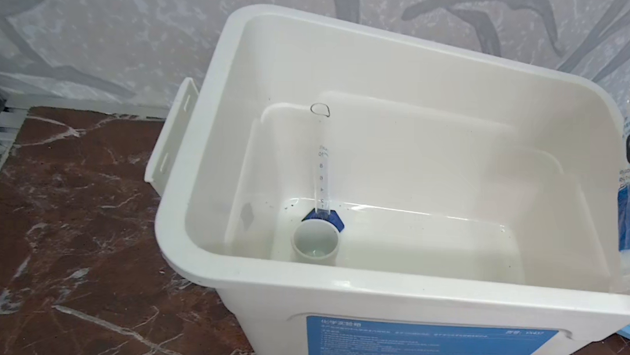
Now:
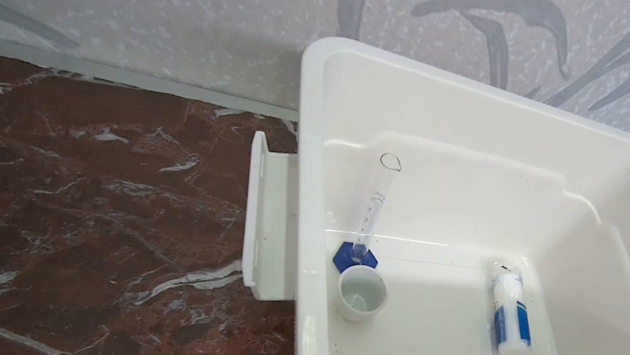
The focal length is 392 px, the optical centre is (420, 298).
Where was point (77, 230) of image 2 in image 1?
[133, 234]
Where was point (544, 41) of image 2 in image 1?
[532, 22]
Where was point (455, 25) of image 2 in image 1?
[444, 22]
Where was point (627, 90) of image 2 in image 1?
[628, 56]
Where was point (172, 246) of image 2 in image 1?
hidden
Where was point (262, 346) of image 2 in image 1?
hidden
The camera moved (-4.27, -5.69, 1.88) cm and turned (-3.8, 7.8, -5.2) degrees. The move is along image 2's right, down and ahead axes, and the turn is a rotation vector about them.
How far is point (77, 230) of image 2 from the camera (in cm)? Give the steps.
Same point in image 1: (133, 234)
Lens distortion: small
With the camera's turn undone = (133, 234) rotated by (3.8, -7.8, 5.2) degrees = (45, 165)
Parallax in y = 165 - 230 = -65 px
Pixels from centre = 165 - 298 = -133 px
Depth = (focal length * move down - pixels from centre * move ahead) / parallax = (392 * (-5.69) - (-133) * 1.88) / (-65) = (-2230.48 - (-250.04)) / (-65) = -1980.44 / (-65) = 30.5 cm
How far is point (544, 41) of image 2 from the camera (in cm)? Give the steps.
Same point in image 1: (532, 22)
Lens distortion: small, but non-square pixels can throw off triangulation
Depth ~ 44.7 cm
